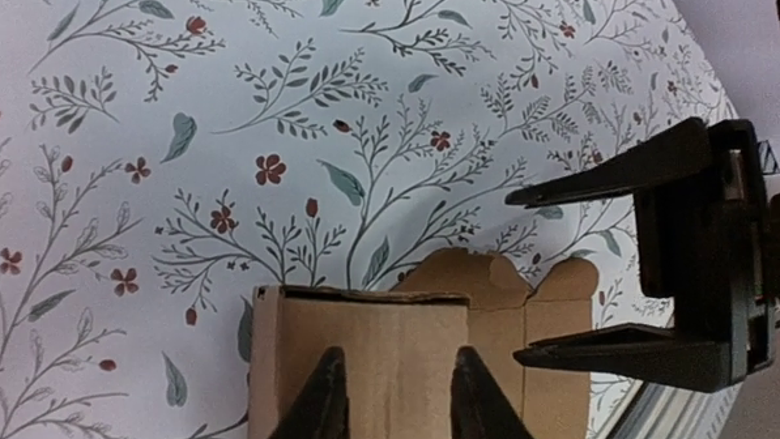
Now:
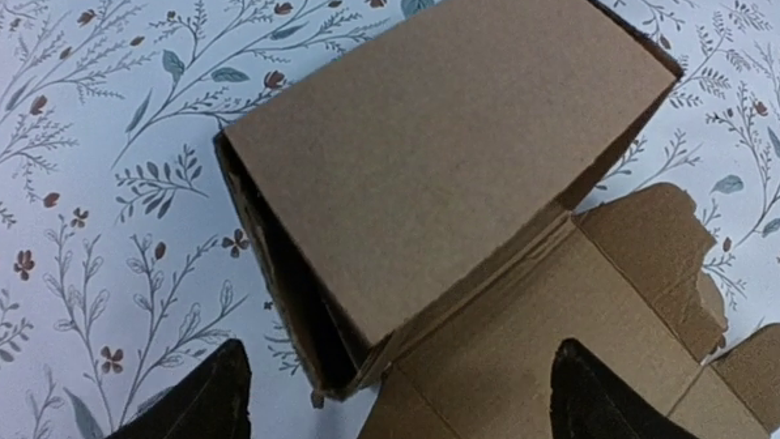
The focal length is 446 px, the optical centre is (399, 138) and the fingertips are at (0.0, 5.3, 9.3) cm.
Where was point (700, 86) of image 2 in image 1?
[552, 126]
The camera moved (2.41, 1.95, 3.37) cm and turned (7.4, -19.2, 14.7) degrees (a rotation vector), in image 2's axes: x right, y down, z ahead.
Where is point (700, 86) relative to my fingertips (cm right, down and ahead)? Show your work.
Match in image 1: (552, 126)
Lens distortion: too large to triangulate
Depth by eye ≈ 22.9 cm
Right of the camera ≈ 18.4 cm
Down from the camera ≈ -3.2 cm
Offset = (right, down, depth) - fingertips = (18.4, -3.2, 22.9) - (0.0, 5.3, 9.3) = (18.4, -8.5, 13.6) cm
Between the fingers? no
